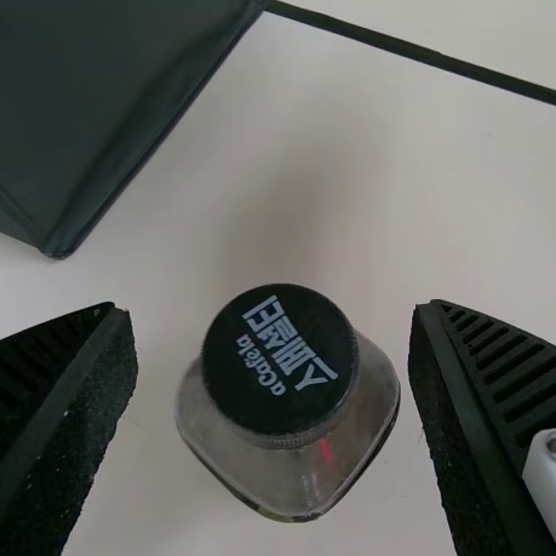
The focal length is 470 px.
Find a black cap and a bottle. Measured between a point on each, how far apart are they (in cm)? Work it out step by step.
Black cap: at (281, 347), depth: about 11.2 cm
Bottle: at (286, 403), depth: about 10.7 cm
Offset across the image: about 1.2 cm
Depth offset = 11.2 - 10.7 = 0.5 cm
Distance = sqrt(offset across the image^2 + depth offset^2) = sqrt(1.2^2 + 0.5^2) = 1.3 cm
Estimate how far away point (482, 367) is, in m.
0.096
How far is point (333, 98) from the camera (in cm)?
36.2
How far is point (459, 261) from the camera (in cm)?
30.4
